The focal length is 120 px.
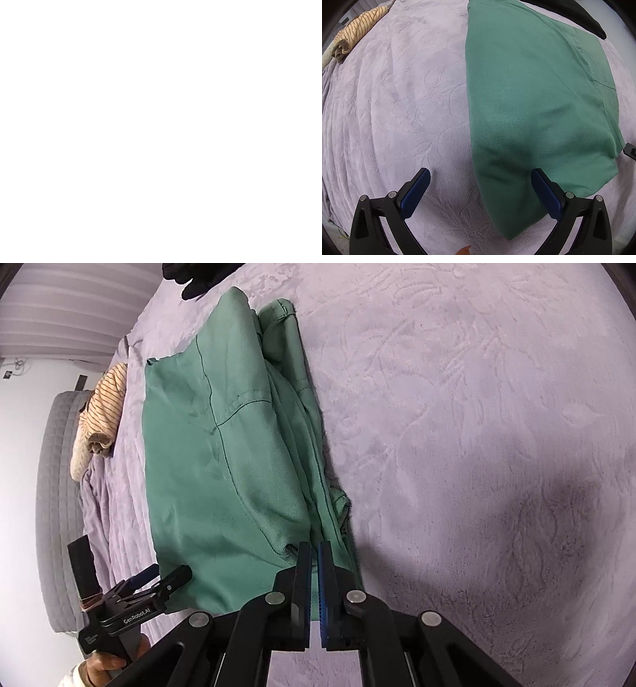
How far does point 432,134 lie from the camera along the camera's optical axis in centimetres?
15.2

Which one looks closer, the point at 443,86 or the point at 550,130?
the point at 550,130

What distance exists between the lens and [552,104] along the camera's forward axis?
0.346 feet

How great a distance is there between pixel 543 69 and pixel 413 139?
0.19 metres

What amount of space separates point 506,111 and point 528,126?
26 millimetres

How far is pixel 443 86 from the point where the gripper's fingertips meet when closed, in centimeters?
11.3

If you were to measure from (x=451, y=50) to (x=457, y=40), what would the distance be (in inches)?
0.95

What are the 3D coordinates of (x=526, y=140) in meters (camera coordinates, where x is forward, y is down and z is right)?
(0.106, 0.007, 0.045)

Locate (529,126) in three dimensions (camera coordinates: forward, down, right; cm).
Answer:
(10.6, -0.6, 4.8)

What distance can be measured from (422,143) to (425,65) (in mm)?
126

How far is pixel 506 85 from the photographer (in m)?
0.11

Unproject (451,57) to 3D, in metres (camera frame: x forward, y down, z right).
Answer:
(0.158, -0.117, -0.042)

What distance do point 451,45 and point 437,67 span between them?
0.05 m

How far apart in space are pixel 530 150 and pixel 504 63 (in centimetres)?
9.2

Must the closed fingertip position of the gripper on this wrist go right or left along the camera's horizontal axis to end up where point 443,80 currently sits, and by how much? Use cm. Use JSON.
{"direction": "left", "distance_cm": 5.0}

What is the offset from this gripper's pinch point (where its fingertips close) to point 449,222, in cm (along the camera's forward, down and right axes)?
(0.3, 9.3, -4.1)

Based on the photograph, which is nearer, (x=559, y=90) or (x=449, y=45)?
(x=559, y=90)

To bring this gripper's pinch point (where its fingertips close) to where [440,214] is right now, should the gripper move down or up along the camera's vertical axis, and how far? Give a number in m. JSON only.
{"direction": "down", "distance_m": 0.082}

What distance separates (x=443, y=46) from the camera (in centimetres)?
16.0

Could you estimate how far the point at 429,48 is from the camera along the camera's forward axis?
16.3 centimetres

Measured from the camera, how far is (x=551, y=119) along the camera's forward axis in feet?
0.35

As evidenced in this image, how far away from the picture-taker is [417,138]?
15.4 centimetres

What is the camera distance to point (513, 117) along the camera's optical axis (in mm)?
106

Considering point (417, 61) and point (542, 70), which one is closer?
point (542, 70)

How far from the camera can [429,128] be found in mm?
154
